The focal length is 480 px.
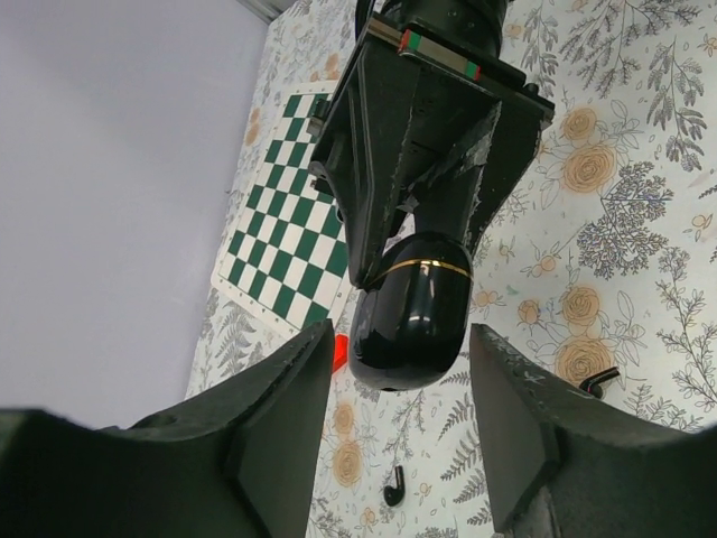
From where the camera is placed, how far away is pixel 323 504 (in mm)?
449

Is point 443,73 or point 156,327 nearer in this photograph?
point 443,73

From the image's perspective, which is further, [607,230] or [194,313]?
[194,313]

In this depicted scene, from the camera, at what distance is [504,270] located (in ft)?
1.231

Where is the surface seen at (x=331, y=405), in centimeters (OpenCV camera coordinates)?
(-2.6, 13.5, 48.0)

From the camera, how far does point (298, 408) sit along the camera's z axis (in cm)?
10.4

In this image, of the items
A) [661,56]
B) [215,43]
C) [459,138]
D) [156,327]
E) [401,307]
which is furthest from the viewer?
[215,43]

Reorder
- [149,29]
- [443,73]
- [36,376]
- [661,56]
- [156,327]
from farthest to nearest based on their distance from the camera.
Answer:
1. [149,29]
2. [156,327]
3. [36,376]
4. [661,56]
5. [443,73]

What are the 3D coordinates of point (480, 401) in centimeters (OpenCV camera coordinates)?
(3.3, 3.6, 12.6)

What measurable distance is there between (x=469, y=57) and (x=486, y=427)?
13.0cm

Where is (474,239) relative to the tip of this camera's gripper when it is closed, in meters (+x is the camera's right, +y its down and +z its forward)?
(0.026, -0.030, 0.010)

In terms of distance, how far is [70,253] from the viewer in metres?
0.657

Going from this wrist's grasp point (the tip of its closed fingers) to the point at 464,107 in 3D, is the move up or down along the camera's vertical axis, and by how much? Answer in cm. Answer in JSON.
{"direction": "up", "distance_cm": 8.1}

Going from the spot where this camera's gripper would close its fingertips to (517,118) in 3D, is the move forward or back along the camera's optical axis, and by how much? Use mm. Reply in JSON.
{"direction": "forward", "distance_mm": 21}

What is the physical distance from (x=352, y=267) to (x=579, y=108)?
0.302 m

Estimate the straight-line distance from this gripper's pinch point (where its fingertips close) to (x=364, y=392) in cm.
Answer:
31.8

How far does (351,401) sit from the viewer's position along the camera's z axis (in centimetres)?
46.1

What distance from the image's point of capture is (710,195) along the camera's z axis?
0.908 feet

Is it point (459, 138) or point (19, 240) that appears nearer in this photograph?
point (459, 138)

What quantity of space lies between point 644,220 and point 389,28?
0.762 ft

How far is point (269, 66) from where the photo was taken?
861 millimetres

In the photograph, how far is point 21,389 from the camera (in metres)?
0.603

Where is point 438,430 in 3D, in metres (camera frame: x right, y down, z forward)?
(0.064, 0.129, 0.377)

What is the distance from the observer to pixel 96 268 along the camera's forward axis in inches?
26.62

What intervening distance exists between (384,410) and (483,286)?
142 millimetres

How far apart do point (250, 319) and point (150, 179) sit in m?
0.274

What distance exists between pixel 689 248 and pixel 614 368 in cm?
8.8
